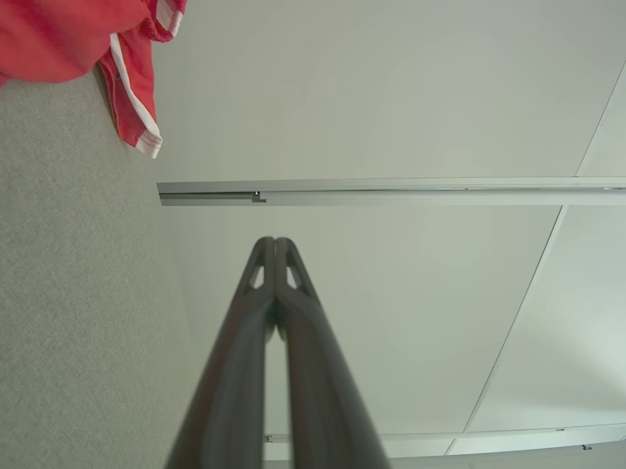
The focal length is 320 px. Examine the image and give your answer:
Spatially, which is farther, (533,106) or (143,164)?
(533,106)

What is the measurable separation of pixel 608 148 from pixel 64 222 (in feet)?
3.511

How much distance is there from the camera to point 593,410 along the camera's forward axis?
1439 mm

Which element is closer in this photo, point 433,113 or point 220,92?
point 220,92

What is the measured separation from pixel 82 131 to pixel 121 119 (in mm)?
63

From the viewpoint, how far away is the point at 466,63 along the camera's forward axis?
0.666 meters

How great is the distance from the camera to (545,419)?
143.7cm

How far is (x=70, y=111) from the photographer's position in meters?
0.228

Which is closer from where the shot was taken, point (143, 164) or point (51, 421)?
point (51, 421)

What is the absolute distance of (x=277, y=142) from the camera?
2.329ft

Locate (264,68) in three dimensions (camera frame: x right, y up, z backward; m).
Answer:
(-0.098, 0.336, -0.631)

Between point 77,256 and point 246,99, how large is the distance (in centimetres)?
52.1

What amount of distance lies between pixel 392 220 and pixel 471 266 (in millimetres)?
289

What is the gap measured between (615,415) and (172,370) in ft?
6.410

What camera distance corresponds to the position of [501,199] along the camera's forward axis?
842 mm

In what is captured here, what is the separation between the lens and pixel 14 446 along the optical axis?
0.173 metres

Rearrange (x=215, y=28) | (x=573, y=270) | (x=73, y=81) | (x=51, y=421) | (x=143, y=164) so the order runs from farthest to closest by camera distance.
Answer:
(x=573, y=270) > (x=215, y=28) > (x=143, y=164) > (x=73, y=81) > (x=51, y=421)

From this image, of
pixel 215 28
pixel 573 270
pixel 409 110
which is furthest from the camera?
pixel 573 270

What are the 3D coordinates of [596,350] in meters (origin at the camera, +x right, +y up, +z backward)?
(1.004, -0.414, -1.209)

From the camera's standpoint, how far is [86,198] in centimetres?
24.7

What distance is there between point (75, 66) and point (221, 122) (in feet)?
1.614

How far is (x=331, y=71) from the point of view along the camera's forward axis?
25.51 inches

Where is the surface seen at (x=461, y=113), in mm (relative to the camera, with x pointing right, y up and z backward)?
(320, 263, -718)
